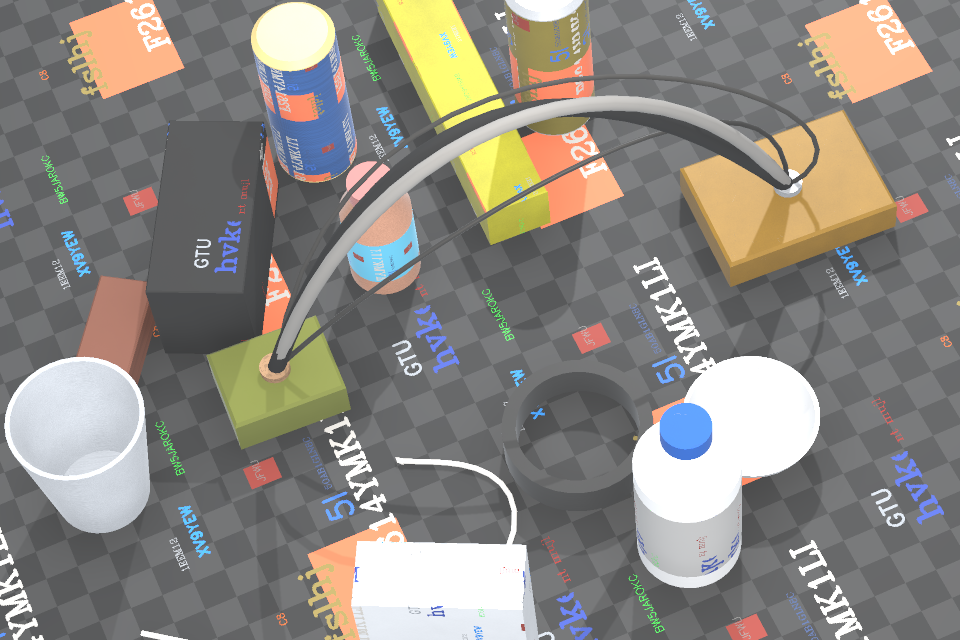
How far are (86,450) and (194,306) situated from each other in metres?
0.114

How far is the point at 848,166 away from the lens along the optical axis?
1.899m

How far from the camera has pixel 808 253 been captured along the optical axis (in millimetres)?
1891

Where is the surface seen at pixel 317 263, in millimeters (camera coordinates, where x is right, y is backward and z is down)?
(-96, -1747, -33)

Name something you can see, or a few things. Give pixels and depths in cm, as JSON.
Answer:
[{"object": "block", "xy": [119, 325], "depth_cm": 187.8}, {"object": "box", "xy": [212, 235], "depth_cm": 184.9}]

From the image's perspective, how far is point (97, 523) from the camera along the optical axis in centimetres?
181.7

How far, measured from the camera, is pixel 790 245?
6.149 ft

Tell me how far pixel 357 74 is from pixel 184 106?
0.118m

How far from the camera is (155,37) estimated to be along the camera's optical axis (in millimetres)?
2027

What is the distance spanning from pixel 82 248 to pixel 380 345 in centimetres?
21.4

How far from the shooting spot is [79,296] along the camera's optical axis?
1.924 m

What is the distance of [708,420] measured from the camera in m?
1.678

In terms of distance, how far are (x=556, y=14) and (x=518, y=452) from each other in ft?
0.899

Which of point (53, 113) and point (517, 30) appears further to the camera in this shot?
point (53, 113)

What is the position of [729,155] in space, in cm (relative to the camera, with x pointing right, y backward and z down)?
(15.3, -182.6, -10.1)

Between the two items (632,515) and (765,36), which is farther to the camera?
(765,36)

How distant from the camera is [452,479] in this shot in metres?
1.835

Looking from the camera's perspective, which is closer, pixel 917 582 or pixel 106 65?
pixel 917 582
